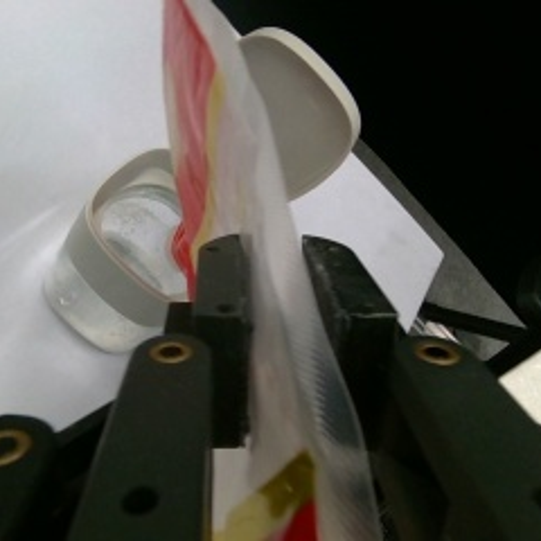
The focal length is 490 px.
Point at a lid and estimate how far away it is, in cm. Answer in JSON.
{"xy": [307, 98], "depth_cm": 21.3}
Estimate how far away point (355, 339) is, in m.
0.080
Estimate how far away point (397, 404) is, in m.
0.075
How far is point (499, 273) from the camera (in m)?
1.318
